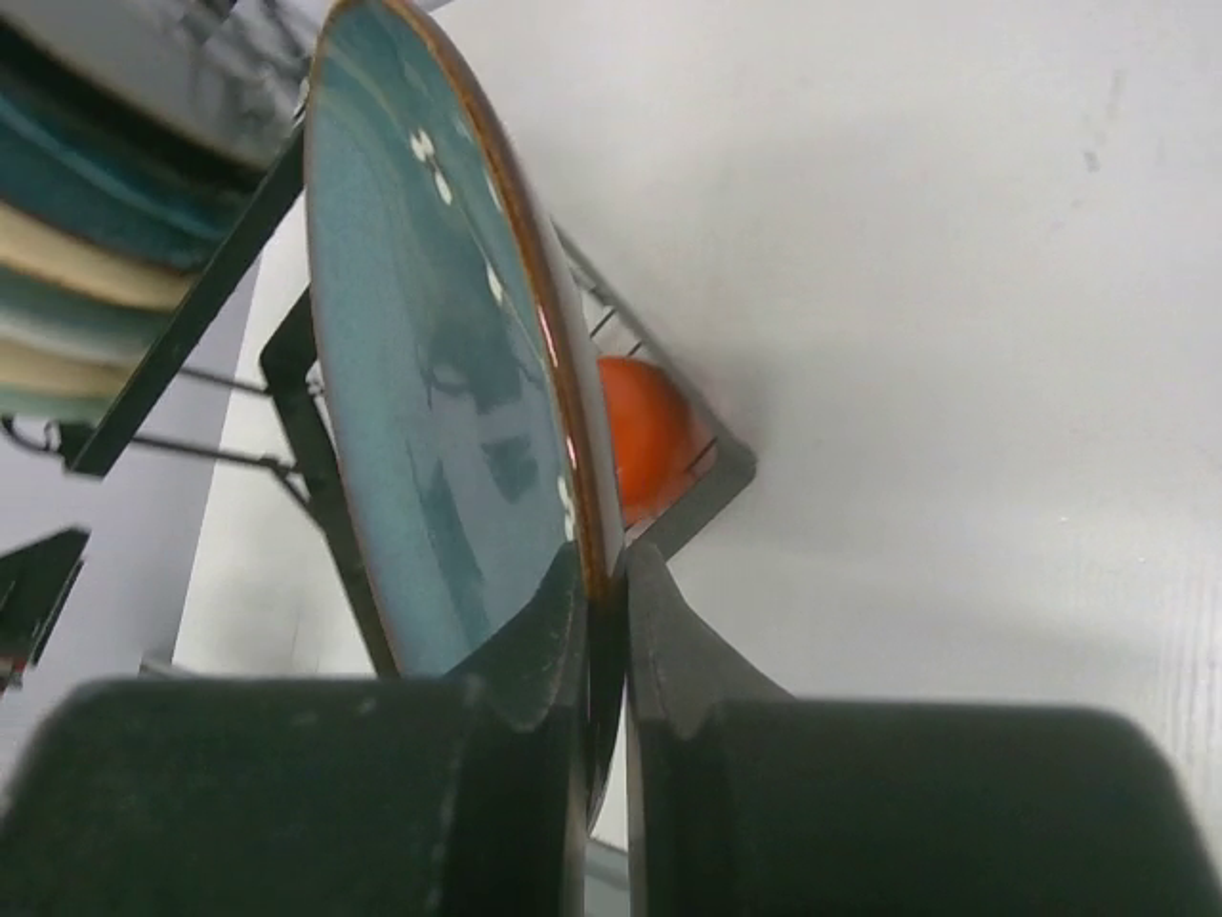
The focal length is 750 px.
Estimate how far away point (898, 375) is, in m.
0.419
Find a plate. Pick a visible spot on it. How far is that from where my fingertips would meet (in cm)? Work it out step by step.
Where the fingertips would meet: at (606, 556), depth ~ 14.9 cm
Plate: at (35, 249), depth ~ 33.7 cm
Forward = object depth - fingertip depth = 33.7 - 14.9 = 18.8 cm
Right of the fingertips ~ -26.3 cm
Down from the fingertips ~ -11.7 cm
Straight-line distance = sqrt(forward**2 + right**2 + down**2) = sqrt(18.8**2 + (-26.3)**2 + (-11.7)**2) = 34.4 cm
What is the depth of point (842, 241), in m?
0.454
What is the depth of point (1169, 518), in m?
0.336
